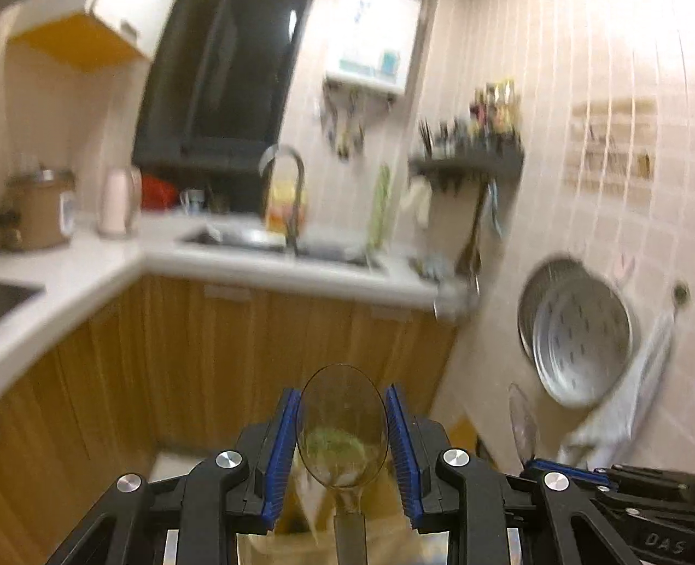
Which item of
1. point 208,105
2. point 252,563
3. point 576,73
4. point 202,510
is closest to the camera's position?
point 202,510

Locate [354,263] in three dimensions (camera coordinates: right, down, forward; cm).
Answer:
(2.6, -6.9, 121.0)

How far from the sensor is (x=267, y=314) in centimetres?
97.6

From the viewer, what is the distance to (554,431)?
61.5cm

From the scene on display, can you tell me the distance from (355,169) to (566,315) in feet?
3.622

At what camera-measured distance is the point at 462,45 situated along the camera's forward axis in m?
1.193

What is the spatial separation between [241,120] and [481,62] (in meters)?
1.072

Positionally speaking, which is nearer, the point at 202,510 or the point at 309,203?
the point at 202,510

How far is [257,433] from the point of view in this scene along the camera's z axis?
8.7cm

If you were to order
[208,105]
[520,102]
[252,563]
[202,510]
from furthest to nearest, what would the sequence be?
[208,105] > [520,102] > [252,563] > [202,510]

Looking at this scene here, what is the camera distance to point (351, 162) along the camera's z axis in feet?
4.768

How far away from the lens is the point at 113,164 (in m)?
1.121

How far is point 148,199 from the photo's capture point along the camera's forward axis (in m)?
1.307

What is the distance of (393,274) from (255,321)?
492mm

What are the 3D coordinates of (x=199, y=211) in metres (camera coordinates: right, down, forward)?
(-0.674, -0.334, 1.418)

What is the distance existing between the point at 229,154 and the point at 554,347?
144.9cm

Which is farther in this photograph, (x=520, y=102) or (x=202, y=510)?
(x=520, y=102)

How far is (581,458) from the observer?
439mm

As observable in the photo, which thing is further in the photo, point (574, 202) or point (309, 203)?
point (309, 203)

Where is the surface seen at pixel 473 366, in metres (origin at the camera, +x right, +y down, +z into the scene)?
(0.405, 0.264, 1.005)

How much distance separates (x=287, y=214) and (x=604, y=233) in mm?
1159

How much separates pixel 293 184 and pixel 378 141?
0.429 m

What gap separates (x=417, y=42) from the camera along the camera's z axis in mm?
1238
